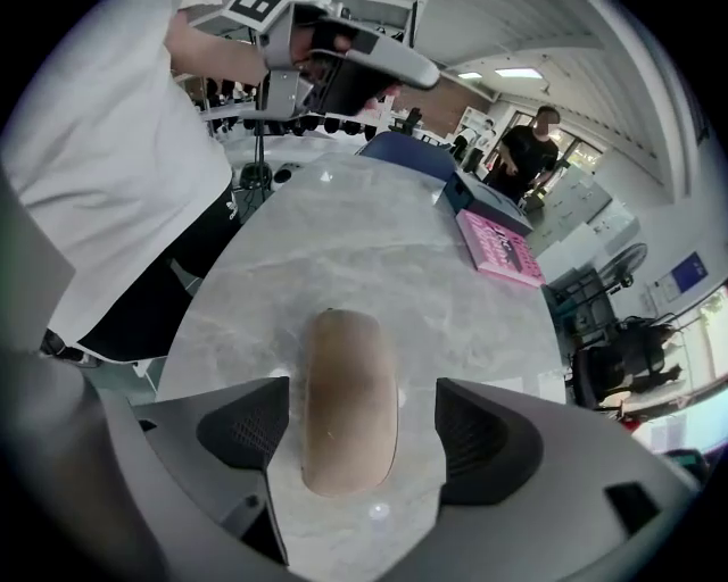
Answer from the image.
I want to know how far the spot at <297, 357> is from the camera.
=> I'd say 160 mm.
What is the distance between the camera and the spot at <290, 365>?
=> Roughly 155 mm from the viewpoint.
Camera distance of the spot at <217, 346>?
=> 144 mm or so.
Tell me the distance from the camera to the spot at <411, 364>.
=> Approximately 182 mm.
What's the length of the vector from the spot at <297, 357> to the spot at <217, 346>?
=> Roughly 88 mm in a straight line.
